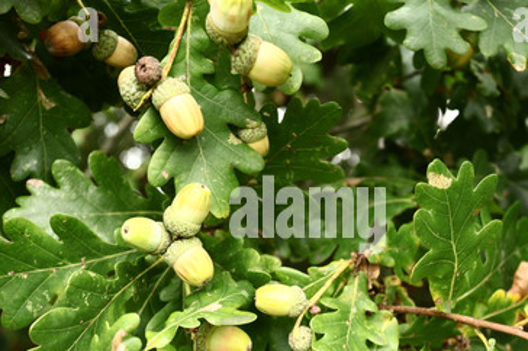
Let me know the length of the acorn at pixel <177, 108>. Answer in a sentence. At full length, the acorn at pixel <177, 108> measures close to 28 mm.
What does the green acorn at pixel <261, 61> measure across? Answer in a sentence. The estimated width of the green acorn at pixel <261, 61> is 18 mm.
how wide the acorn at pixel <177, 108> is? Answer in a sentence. The width across the acorn at pixel <177, 108> works out to 16 mm.
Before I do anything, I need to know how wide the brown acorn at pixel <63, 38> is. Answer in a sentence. From the image, the width of the brown acorn at pixel <63, 38> is estimated at 17 mm.
